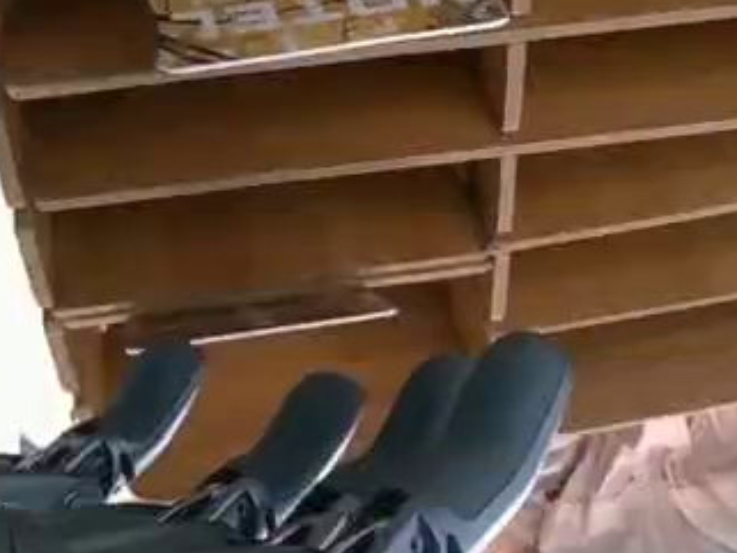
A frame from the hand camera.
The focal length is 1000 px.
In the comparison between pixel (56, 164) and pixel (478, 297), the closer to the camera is pixel (56, 164).
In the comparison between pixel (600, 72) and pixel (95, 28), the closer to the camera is pixel (95, 28).
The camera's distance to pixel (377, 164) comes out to eight inches.
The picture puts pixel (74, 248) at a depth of nine inches.
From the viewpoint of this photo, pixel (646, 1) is eight inches away.
